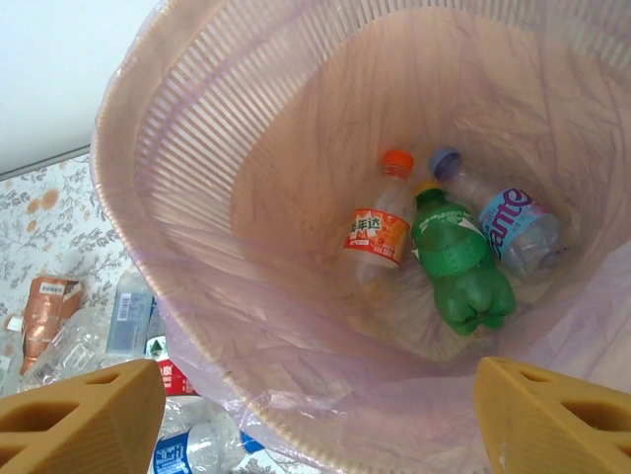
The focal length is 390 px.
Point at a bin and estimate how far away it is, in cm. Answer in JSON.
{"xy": [119, 129], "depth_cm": 18.9}
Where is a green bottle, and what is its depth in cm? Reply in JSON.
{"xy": [458, 261], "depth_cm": 32.9}
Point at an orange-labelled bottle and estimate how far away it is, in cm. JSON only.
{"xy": [380, 232], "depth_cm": 36.2}
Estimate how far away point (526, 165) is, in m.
0.329
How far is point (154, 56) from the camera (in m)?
0.201
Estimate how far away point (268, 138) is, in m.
0.285
